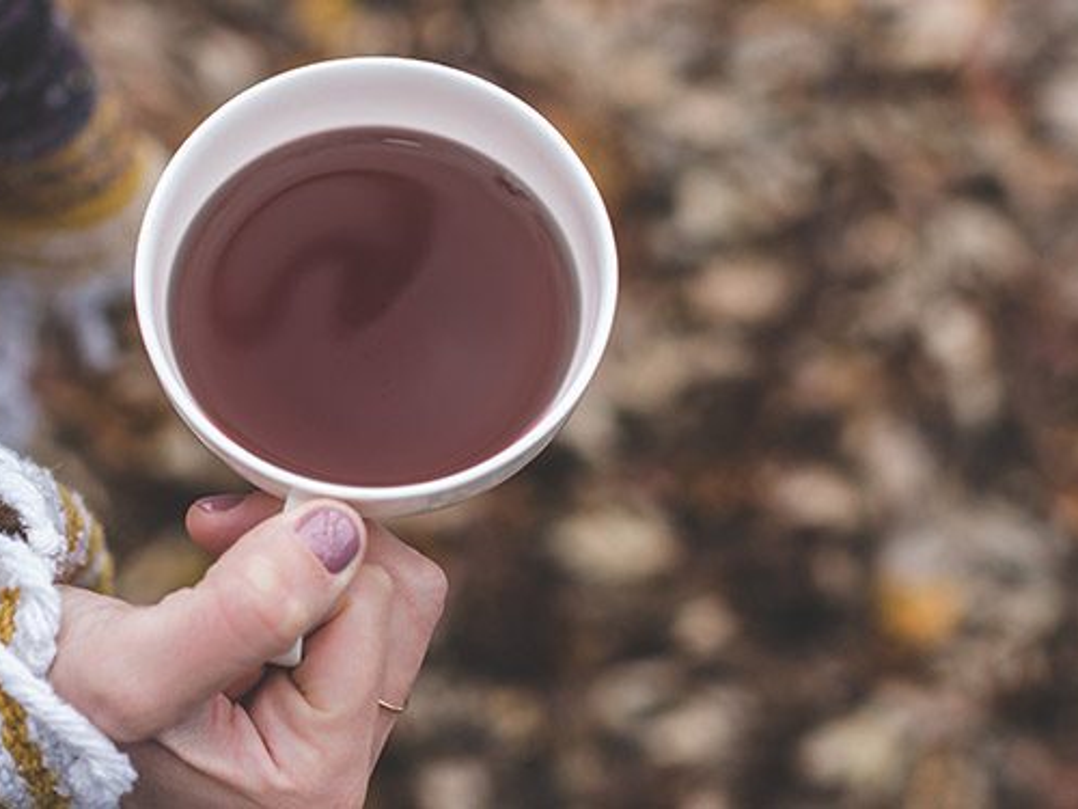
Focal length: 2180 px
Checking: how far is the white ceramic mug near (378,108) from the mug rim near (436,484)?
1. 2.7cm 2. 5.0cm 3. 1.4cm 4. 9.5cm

4

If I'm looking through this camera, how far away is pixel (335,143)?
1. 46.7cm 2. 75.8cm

1

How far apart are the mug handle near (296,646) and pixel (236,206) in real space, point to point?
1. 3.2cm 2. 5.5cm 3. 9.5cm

3

